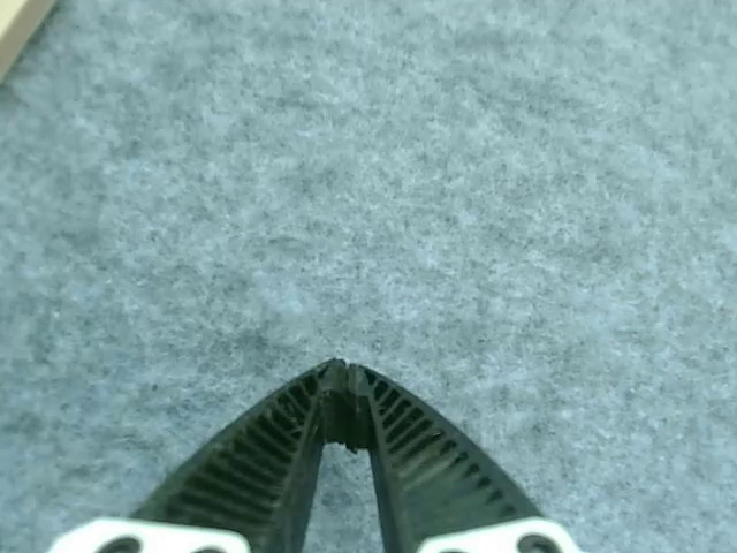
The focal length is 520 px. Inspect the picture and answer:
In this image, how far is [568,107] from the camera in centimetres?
16.2

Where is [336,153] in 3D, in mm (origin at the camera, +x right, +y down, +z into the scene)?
(-12, -34, 144)

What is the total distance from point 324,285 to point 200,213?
0.119 feet

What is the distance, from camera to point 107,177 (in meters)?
0.131

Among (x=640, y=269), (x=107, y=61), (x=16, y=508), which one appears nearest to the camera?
(x=16, y=508)

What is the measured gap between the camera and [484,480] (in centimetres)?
8.8

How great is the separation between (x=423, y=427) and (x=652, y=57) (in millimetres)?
148

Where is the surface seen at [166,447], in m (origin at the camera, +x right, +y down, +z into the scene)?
(-0.051, 0.040, 0.123)

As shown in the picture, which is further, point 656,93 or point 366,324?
point 656,93

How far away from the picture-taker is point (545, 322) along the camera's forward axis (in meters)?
0.147

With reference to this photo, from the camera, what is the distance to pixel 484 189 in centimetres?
15.1

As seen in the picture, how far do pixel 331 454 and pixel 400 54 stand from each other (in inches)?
4.47

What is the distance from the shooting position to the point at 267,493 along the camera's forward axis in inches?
3.33

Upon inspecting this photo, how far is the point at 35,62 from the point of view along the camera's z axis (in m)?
0.132

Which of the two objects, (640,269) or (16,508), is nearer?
(16,508)

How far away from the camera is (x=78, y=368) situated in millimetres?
122

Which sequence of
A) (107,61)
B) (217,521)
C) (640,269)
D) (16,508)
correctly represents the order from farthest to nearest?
(640,269)
(107,61)
(16,508)
(217,521)

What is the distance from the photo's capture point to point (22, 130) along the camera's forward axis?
12.9 cm

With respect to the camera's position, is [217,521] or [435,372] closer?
[217,521]

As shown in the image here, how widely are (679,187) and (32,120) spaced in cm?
18.5

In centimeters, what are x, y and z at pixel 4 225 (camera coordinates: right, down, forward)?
(-9.0, -1.2, 12.4)

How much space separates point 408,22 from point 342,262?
0.250 ft

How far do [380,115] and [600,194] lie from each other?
0.071 metres
